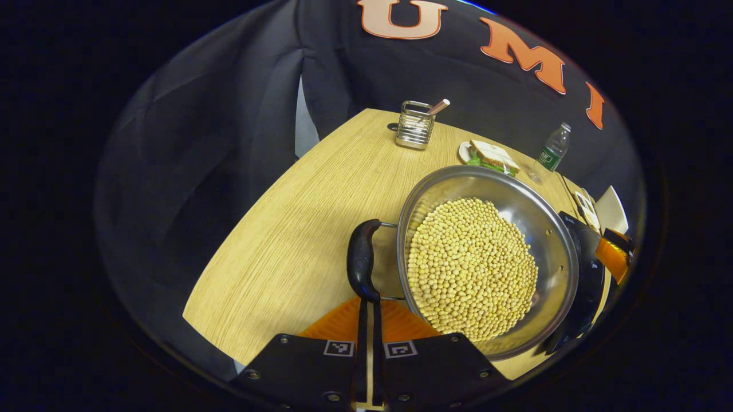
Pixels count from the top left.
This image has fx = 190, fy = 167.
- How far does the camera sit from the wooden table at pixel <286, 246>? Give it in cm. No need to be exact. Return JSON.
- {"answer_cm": 20}
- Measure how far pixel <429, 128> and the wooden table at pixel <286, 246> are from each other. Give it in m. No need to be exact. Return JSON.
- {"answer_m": 0.38}
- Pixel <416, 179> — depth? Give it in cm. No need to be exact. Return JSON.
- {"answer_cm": 31}
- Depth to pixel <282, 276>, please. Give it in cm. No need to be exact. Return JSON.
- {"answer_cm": 17}
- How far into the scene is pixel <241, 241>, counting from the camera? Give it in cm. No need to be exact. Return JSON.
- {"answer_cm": 19}
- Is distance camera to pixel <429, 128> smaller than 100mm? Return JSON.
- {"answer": false}
